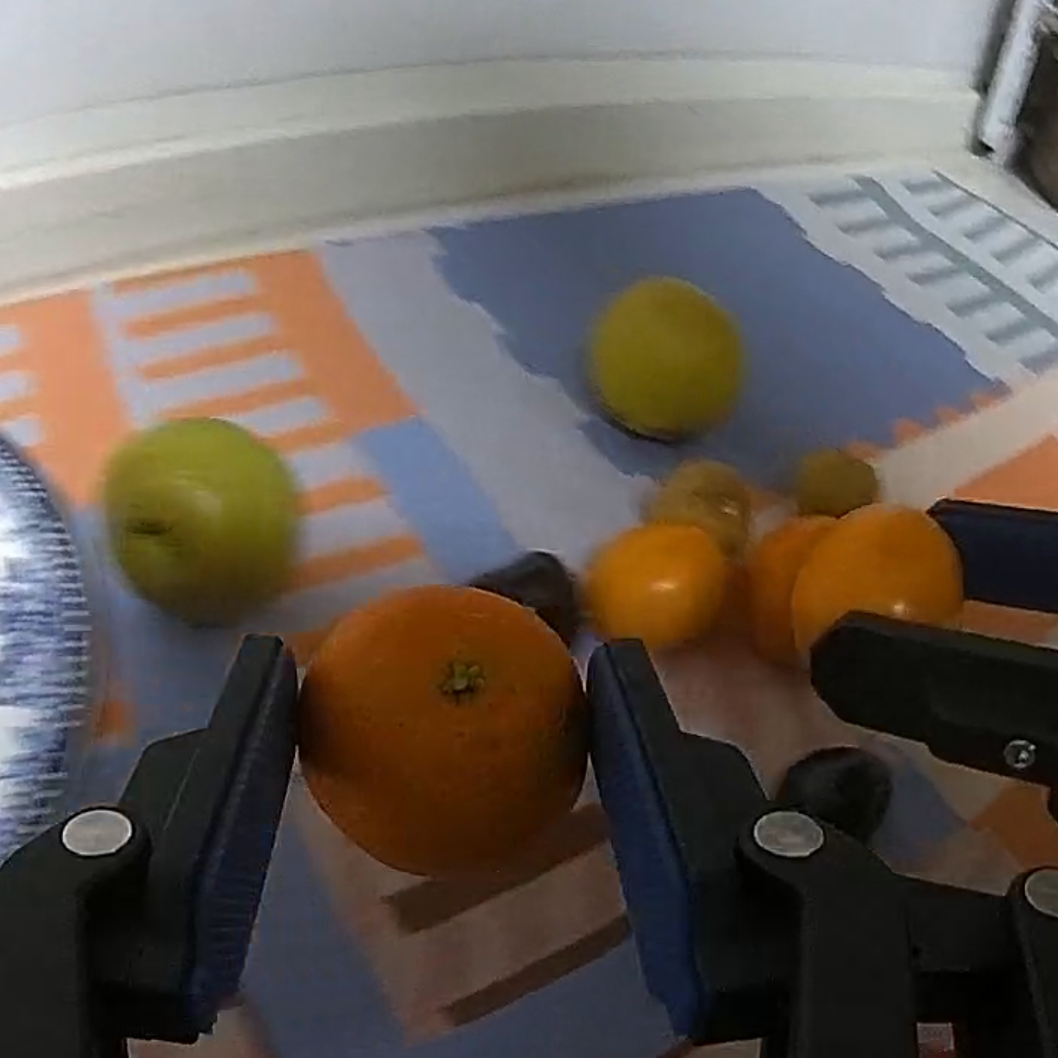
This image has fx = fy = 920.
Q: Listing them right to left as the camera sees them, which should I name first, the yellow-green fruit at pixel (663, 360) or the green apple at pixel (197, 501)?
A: the yellow-green fruit
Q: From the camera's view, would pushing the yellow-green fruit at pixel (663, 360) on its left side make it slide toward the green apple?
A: no
